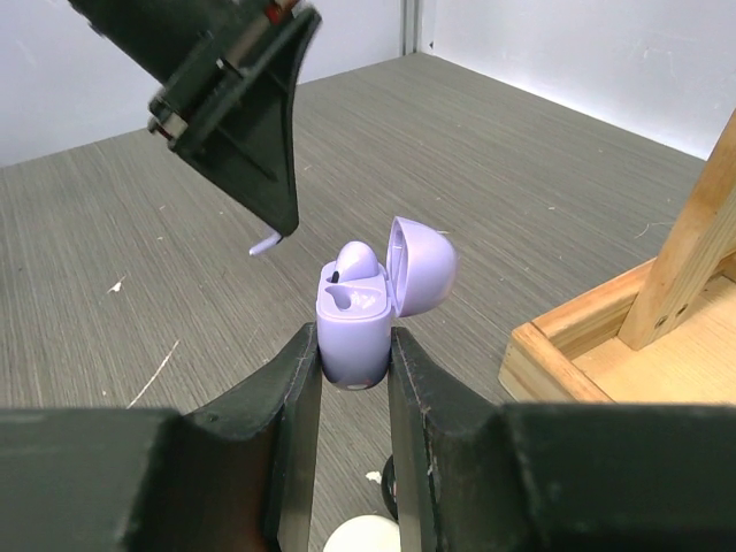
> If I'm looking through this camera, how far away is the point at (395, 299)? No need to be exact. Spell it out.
five inches
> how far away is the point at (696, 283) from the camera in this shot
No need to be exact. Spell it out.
eleven inches
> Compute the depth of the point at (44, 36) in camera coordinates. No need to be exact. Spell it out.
twenty-two inches
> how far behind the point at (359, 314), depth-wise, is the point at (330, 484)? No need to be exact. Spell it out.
six inches
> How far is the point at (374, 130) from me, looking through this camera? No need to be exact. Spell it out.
twenty-three inches
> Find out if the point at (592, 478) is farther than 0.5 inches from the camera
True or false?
true
